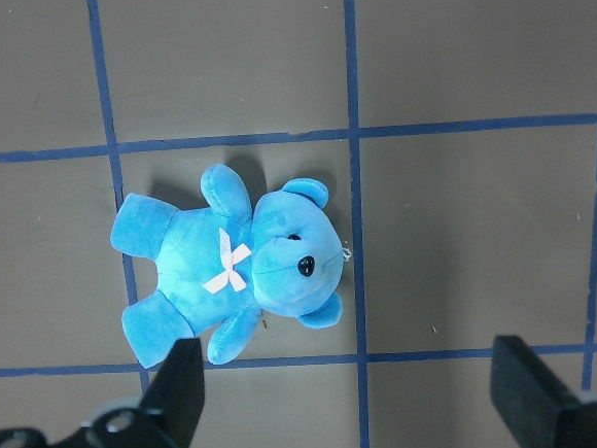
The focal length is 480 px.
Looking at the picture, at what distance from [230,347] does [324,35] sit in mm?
301

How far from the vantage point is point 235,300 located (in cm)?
42.5

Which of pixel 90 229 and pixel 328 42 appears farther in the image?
pixel 90 229

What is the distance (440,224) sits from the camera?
1.537 ft

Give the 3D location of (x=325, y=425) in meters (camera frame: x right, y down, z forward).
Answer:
(0.029, 0.213, 0.499)

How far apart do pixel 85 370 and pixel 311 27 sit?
41.5 cm

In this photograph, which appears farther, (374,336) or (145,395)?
(374,336)

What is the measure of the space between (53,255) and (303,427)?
1.028 ft

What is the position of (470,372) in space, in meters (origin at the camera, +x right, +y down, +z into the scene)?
(0.178, 0.153, 0.486)

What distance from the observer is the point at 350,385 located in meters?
0.492

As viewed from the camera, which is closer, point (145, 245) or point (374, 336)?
point (145, 245)

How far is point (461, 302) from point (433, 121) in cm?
18.3

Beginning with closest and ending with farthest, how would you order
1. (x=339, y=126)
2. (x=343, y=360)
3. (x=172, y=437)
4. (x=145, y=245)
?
(x=172, y=437)
(x=145, y=245)
(x=339, y=126)
(x=343, y=360)

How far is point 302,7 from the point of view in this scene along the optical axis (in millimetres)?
446

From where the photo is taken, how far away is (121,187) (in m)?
0.475

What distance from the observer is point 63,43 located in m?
0.460

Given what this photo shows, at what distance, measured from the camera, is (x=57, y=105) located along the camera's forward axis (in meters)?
0.468

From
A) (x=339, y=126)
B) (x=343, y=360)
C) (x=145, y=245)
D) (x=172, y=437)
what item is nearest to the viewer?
(x=172, y=437)

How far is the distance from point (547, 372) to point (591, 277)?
0.420 metres

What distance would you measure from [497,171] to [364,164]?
0.424 ft

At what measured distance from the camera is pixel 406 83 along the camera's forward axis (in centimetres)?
45.2

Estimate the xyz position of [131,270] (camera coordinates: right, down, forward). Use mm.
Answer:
(-170, 47, 486)

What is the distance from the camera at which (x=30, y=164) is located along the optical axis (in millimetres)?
476
